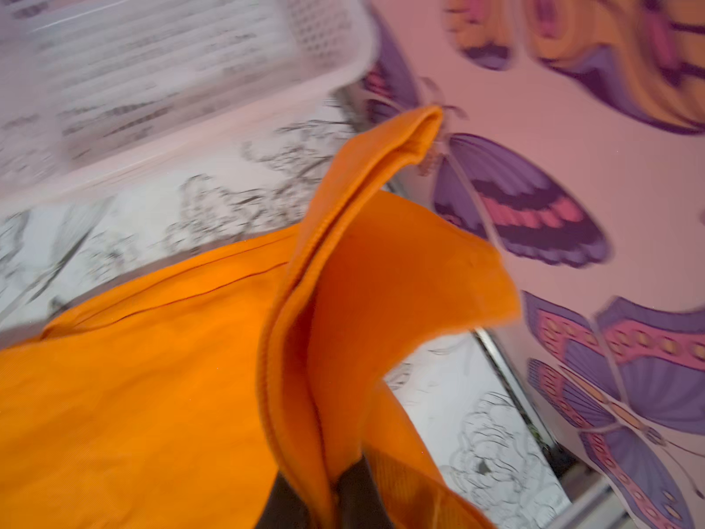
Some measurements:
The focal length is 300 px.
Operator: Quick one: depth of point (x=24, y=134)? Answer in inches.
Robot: 11 in from the camera.
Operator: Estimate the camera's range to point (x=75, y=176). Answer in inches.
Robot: About 8 in from the camera.
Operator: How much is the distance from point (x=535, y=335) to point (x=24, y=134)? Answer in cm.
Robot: Somewhere around 57 cm.
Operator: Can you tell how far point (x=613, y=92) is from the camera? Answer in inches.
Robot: I'd estimate 7 in.
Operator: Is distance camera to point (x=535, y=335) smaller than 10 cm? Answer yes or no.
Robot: no
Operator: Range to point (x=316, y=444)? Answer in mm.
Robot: 77 mm or so.
